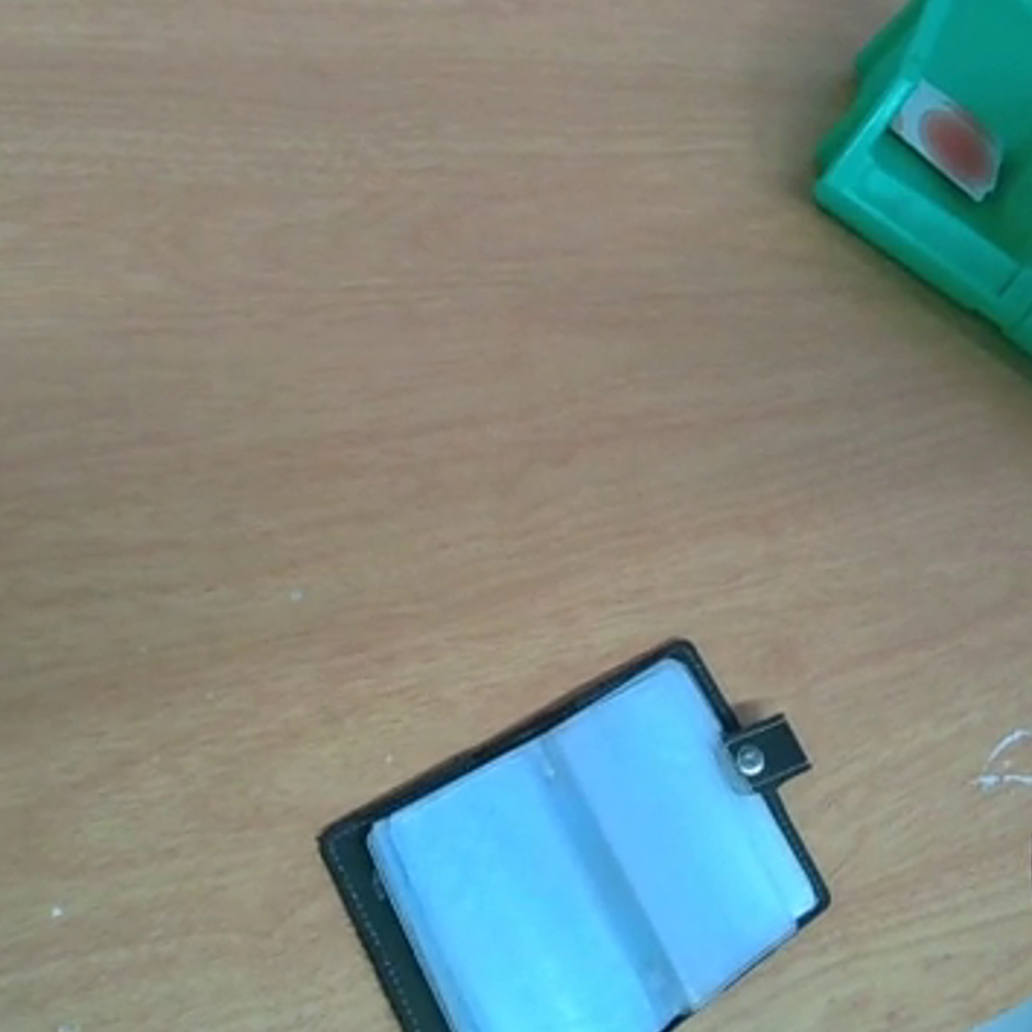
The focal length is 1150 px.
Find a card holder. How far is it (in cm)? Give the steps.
Pixel: (569, 884)
Edges: (511, 730), (672, 1024)
Size in pixels = √((672 − 511)² + (1024 − 730)²) = 335 px
Real size ≈ 10.0 cm
Distance = focal length × real size / size in pixels = 1150 × 10.0 / 335 = 34.3 cm
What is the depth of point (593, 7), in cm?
58.2
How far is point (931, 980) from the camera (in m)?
0.403
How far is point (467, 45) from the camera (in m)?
0.531
